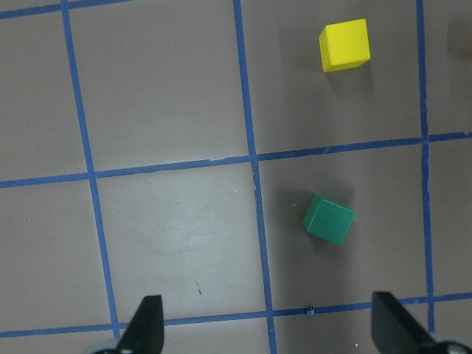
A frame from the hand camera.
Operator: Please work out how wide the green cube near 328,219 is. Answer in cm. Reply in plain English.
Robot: The span of the green cube near 328,219 from edge to edge is 5.8 cm.
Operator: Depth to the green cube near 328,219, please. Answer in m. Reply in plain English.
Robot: From the viewpoint of this photo, the green cube near 328,219 is 0.448 m away.
